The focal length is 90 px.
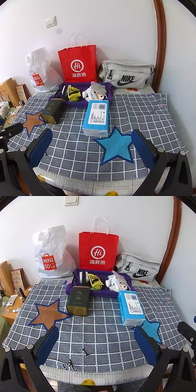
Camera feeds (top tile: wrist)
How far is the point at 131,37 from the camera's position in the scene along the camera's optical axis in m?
0.529

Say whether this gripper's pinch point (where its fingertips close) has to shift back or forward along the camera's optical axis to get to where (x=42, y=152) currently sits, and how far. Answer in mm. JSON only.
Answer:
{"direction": "back", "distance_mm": 56}

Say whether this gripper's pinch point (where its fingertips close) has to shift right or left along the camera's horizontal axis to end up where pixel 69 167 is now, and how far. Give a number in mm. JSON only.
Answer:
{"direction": "left", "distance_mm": 83}

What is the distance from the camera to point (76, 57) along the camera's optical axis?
52.5cm

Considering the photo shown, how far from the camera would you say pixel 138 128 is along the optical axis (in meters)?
0.348

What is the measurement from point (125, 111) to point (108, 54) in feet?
1.406

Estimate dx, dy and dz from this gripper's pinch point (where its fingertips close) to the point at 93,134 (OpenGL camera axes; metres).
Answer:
(-0.007, -0.091, -0.199)

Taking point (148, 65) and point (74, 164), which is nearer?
point (74, 164)

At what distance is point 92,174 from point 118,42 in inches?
29.02

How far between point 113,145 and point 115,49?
599 mm

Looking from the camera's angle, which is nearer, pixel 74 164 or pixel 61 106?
pixel 74 164

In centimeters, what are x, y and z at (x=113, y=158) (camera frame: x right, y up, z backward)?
(5.5, -19.9, -26.1)

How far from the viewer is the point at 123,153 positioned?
27.1 cm

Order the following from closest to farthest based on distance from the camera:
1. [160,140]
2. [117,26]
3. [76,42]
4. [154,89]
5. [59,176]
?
[59,176]
[160,140]
[117,26]
[76,42]
[154,89]

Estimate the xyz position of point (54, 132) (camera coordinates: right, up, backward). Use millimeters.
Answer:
(-185, -150, -351)

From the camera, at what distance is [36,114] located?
0.438 meters

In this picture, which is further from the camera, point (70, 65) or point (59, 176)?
point (70, 65)

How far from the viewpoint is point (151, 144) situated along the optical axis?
7.3cm

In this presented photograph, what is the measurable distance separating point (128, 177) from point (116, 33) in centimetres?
76.9

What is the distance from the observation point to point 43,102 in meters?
0.527

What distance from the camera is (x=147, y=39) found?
52.0cm

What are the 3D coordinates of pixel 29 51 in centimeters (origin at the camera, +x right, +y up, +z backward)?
(-59.3, 42.6, -57.5)

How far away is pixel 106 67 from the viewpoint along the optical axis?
0.575m

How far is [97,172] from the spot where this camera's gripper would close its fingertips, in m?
0.211

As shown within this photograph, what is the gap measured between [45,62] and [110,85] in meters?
0.429

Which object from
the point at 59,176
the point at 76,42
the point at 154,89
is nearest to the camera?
the point at 59,176

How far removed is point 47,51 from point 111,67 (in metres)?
0.434
